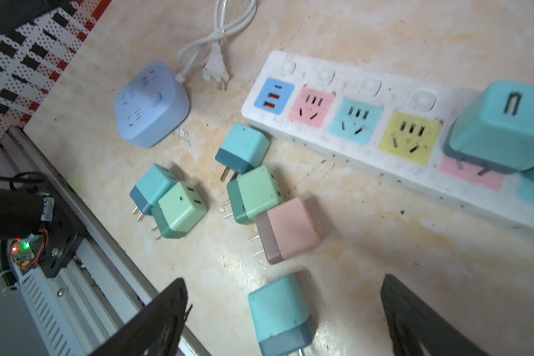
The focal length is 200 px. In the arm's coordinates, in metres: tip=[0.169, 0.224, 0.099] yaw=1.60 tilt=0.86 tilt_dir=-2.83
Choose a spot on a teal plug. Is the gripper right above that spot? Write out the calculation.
Teal plug: pixel (159, 179)
Where the gripper would land: (313, 275)
Offset right in the picture ~ -0.167 m
Offset up in the picture ~ 0.091 m
Picture right, in the arm's axes = (cos(yaw), sin(yaw)) = (cos(1.60), sin(1.60)) = (-0.029, 1.000)
Picture up, in the arm's axes = (-sin(yaw), cos(yaw)) = (-1.000, -0.029)
Move = offset right * picture right + offset up * picture up = -0.167 * (-0.029, 1.000) + 0.091 * (-1.000, -0.029) = (-0.086, -0.170) m
New position = tip + move = (0.169, 0.224) + (-0.086, -0.170) = (0.083, 0.054) m
Length of the move = sqrt((-0.086)**2 + (-0.170)**2) = 0.191 m
Lined up (within 0.02 m)? 0.191 >= 0.02, so no
